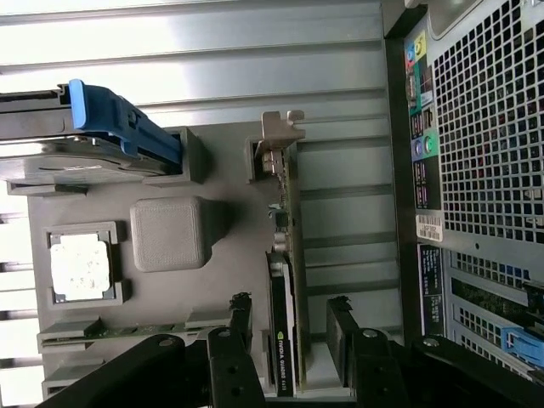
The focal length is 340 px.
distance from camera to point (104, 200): 27 centimetres
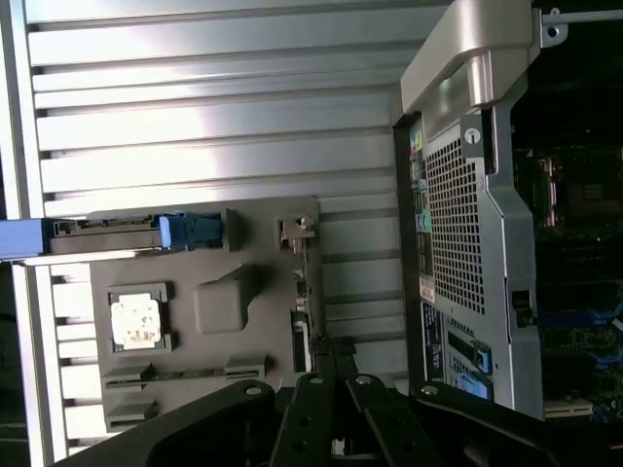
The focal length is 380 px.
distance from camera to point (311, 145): 36 centimetres
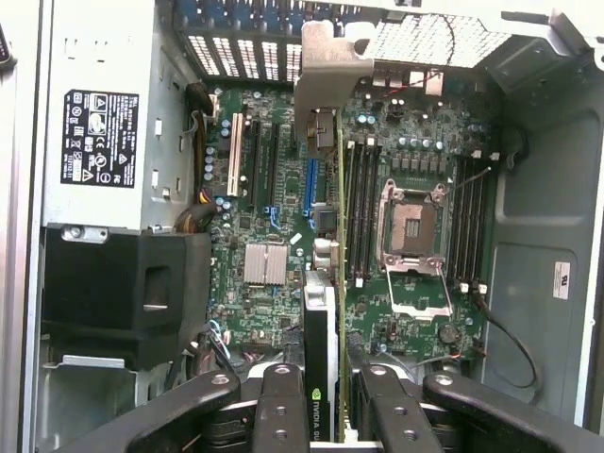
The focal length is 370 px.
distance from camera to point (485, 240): 41 centimetres
